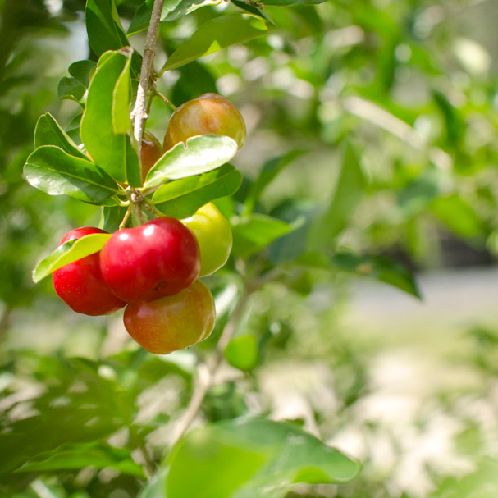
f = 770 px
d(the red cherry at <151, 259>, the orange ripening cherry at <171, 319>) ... 2.2 centimeters
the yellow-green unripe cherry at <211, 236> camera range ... 18.1 centimeters
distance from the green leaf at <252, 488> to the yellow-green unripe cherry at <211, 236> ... 6.5 centimeters
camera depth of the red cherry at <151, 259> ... 15.5 centimeters
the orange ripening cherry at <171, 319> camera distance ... 17.2 centimeters
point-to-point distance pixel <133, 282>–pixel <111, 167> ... 2.4 centimeters
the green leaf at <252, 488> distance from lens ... 13.8 centimeters
